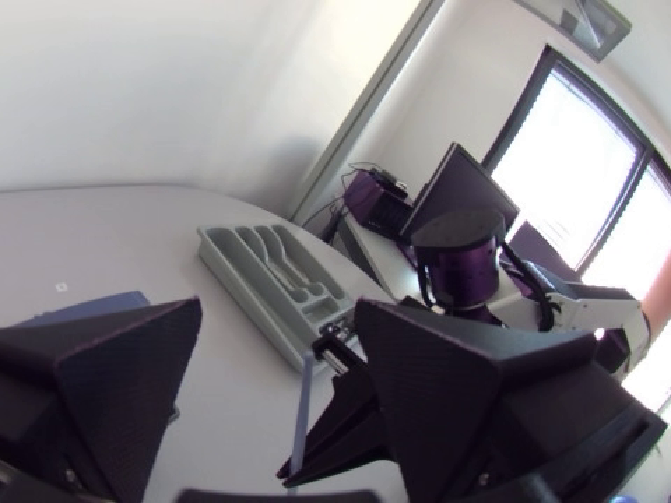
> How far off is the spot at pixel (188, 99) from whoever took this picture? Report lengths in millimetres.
632 millimetres
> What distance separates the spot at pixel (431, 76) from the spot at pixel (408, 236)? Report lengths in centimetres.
143.3 centimetres
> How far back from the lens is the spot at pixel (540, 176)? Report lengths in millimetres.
1973 millimetres
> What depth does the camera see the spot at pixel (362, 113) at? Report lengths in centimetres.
89.9 centimetres
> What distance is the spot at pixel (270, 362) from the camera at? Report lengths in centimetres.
50.3 centimetres
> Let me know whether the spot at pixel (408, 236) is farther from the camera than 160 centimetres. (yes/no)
No
